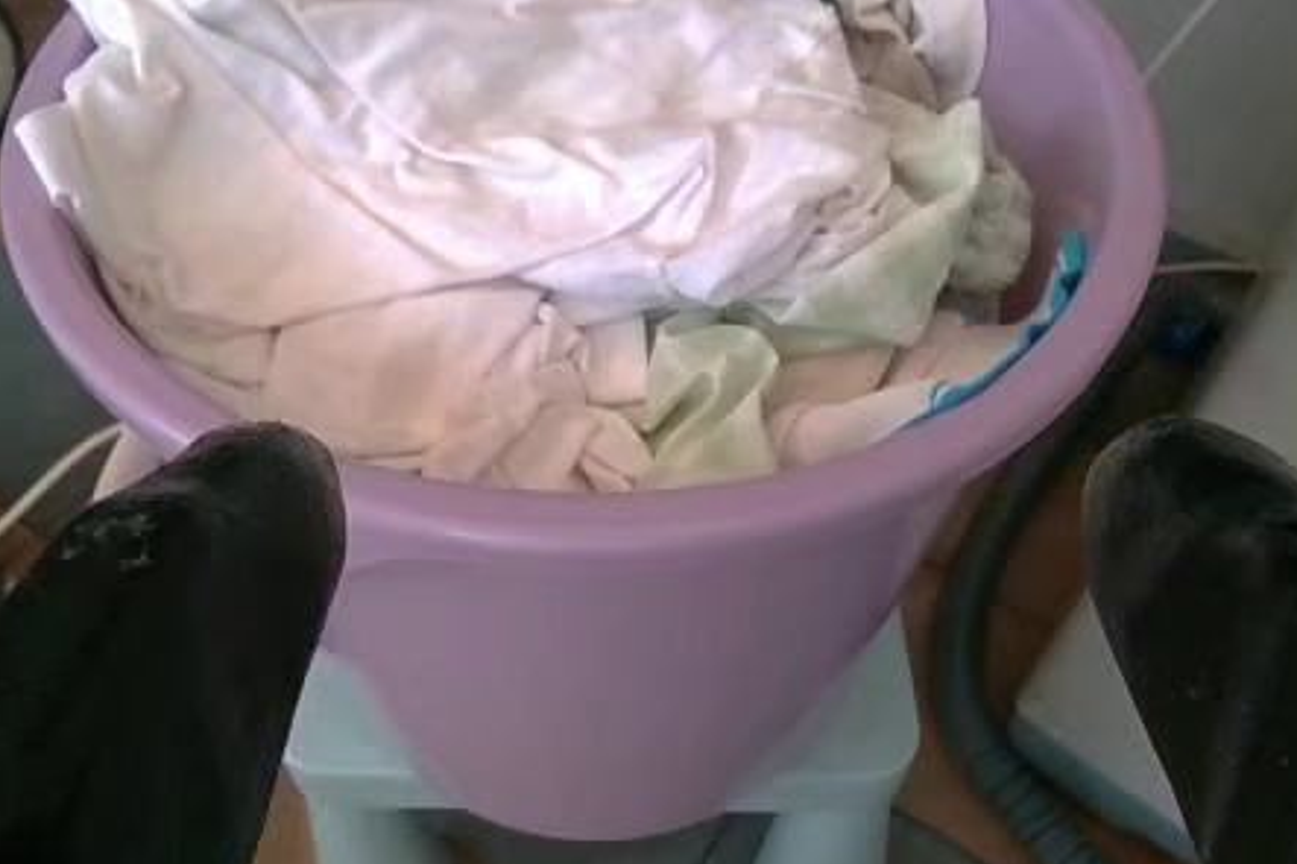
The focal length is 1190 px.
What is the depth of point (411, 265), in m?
0.338
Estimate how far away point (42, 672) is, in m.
0.063
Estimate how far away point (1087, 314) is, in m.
0.301
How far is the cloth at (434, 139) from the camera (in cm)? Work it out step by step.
Physical size ≈ 26.8 cm
Endpoints: (31, 155), (979, 119)
Size in pixels = √((979 − 31)² + (155 − 119)²) = 949 px
Depth = focal length × physical size / size in pixels = 1190 × 26.8 / 949 = 33.6 cm
